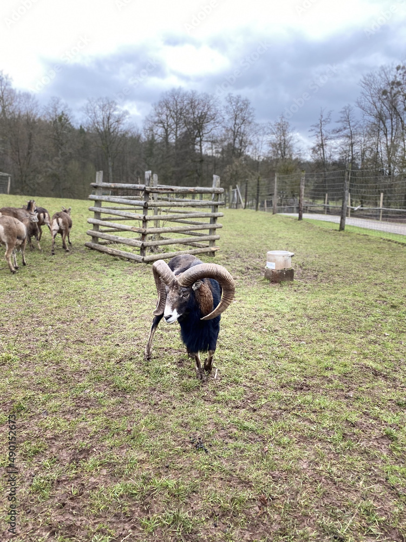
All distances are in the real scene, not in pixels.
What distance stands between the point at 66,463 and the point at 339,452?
2034 millimetres

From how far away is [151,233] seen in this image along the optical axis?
8148mm

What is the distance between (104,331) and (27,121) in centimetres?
3241

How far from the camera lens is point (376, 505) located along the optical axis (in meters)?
2.14

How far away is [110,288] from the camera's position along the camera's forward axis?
6.38 meters

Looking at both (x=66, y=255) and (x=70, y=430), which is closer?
(x=70, y=430)

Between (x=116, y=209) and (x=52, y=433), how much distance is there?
27.6 feet

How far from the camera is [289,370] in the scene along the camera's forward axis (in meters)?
3.71

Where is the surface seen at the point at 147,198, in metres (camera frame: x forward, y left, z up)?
(8.15, 1.35, 1.76)

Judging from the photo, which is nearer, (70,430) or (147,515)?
(147,515)

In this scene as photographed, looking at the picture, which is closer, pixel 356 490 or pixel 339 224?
pixel 356 490

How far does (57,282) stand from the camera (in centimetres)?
657

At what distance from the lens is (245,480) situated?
2.31 metres

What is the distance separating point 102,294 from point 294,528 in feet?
15.9

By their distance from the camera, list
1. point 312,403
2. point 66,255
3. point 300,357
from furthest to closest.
point 66,255, point 300,357, point 312,403

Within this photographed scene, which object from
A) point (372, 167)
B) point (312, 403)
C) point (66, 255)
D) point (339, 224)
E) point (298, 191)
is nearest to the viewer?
point (312, 403)

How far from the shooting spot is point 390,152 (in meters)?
22.0

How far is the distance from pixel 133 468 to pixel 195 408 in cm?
81

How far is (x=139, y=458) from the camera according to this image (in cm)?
246

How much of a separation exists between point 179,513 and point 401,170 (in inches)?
870

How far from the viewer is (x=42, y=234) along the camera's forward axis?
11547 mm

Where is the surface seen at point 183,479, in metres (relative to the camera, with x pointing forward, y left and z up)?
(2.29, 0.13, -1.42)

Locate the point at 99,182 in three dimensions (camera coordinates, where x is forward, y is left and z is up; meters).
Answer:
(9.45, 2.92, 2.48)
